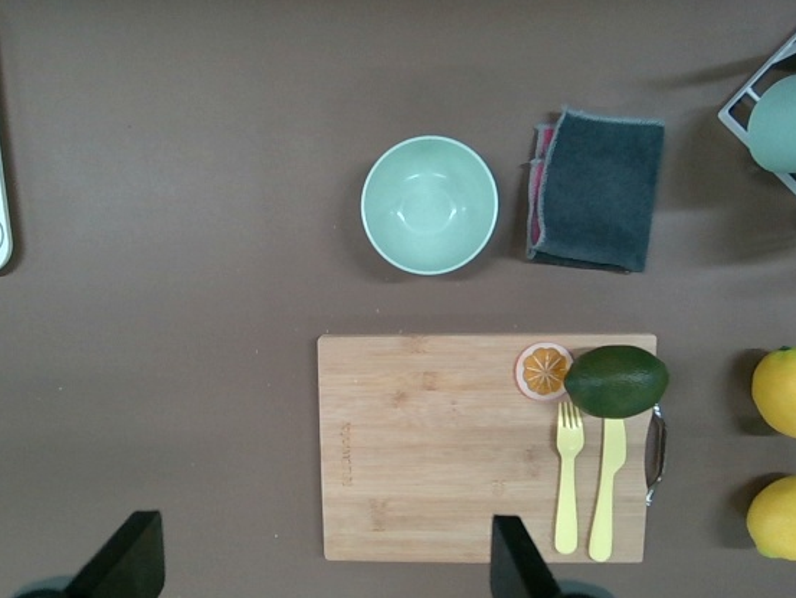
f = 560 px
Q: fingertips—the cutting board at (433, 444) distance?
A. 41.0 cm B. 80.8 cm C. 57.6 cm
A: A
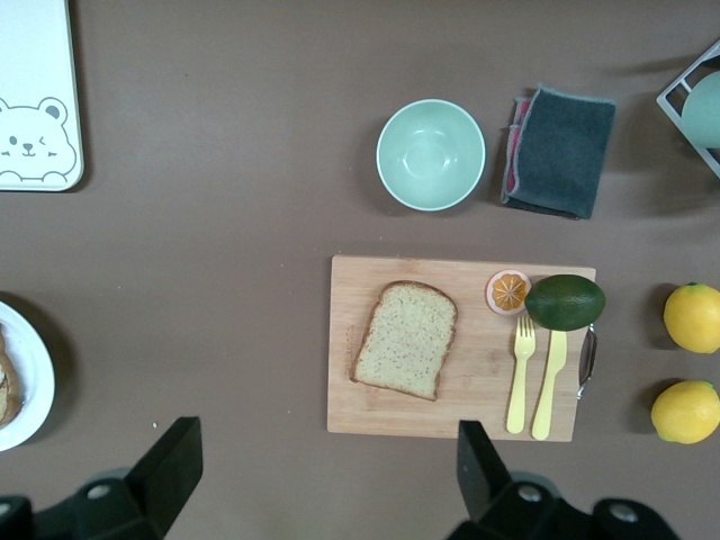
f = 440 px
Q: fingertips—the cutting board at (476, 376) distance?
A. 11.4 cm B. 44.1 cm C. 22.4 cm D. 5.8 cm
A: B
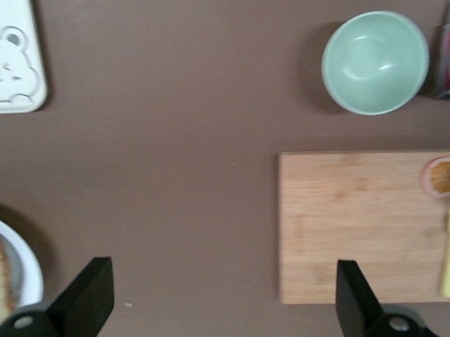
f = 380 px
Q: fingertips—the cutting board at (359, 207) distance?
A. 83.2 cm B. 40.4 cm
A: B
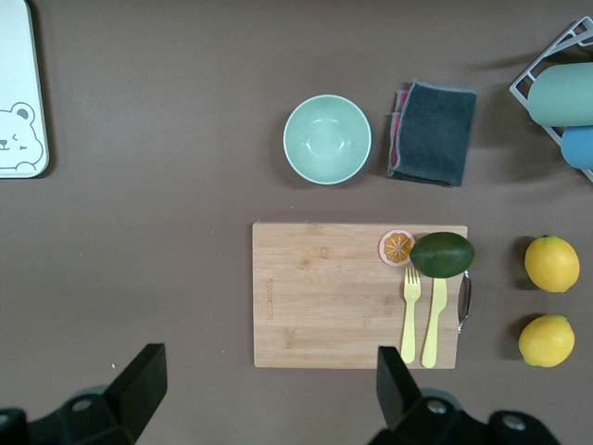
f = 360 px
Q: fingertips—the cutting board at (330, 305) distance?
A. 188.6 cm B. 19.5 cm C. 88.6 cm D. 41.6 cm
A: D
